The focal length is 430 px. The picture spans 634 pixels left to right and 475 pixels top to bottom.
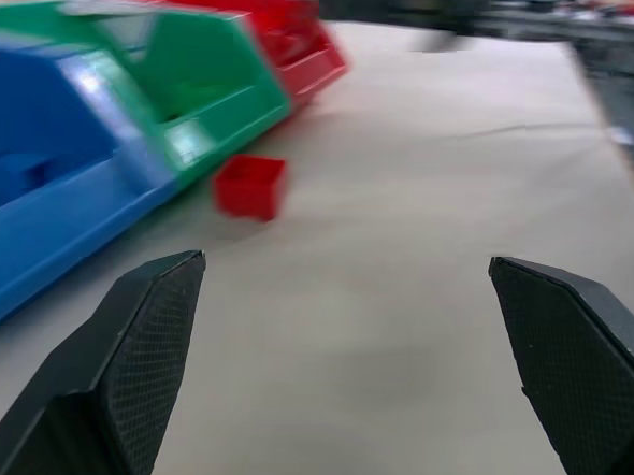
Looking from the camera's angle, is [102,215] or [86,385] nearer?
[86,385]

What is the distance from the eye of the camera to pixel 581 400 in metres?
0.067

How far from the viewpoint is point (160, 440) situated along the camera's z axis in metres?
0.072

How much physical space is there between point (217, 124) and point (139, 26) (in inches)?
4.84

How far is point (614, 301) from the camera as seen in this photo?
7.0 centimetres

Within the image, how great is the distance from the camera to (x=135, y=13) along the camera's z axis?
28.3 cm

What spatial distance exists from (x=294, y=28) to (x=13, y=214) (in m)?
0.307

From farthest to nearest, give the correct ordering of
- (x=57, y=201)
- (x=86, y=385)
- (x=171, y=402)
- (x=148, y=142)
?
1. (x=148, y=142)
2. (x=57, y=201)
3. (x=171, y=402)
4. (x=86, y=385)

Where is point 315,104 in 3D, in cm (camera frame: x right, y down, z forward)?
(-0.2, -11.9, 37.9)

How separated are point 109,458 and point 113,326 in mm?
19

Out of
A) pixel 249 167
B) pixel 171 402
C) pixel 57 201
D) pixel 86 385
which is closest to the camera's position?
pixel 86 385

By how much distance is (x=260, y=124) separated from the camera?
0.255m

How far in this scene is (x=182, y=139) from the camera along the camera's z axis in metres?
0.204

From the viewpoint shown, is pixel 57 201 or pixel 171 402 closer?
pixel 171 402

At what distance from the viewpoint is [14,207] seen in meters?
0.139

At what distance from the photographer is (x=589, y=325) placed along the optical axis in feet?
0.220

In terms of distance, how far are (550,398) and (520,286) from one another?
0.023 m

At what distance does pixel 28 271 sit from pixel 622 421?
15.8 cm

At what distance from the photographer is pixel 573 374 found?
69 mm

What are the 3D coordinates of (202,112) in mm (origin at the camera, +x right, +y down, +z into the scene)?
(-61, -67, 224)

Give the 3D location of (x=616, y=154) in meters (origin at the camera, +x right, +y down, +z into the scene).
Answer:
(0.230, -0.064, 0.321)

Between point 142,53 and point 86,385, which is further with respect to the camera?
point 142,53

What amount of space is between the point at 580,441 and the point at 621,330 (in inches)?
0.76
